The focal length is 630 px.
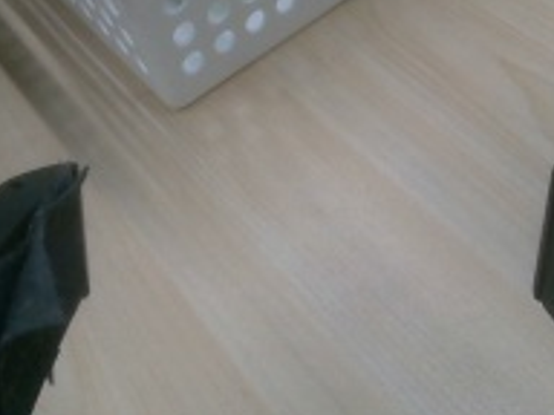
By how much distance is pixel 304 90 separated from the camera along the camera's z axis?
245 millimetres

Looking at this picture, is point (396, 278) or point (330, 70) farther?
point (330, 70)

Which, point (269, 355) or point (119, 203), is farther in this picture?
point (119, 203)

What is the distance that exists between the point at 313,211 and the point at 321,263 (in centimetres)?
2.0

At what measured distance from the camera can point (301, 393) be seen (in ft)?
0.621

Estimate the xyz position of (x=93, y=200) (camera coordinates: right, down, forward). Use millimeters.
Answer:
(-68, -3, 232)

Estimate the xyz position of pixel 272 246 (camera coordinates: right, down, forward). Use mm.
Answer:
(-2, 13, 214)

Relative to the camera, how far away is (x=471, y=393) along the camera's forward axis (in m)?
0.183

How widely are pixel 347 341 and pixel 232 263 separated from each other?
0.046m

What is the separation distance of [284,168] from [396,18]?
86mm

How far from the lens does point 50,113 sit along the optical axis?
256mm

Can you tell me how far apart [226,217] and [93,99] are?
0.276ft

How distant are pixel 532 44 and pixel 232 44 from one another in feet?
0.383

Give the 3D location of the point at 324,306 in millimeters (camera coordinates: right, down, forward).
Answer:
(15, 31, 201)

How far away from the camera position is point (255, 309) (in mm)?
203

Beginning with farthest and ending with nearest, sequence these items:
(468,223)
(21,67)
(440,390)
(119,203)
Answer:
(21,67), (119,203), (468,223), (440,390)

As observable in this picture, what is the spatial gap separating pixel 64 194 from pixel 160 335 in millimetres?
123

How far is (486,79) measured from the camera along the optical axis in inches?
9.34

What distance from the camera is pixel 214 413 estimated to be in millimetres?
189

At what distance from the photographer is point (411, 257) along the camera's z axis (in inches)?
8.11

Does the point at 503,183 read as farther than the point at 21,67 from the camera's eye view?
No

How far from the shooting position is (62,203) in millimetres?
86

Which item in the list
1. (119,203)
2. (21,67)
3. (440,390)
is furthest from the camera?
(21,67)
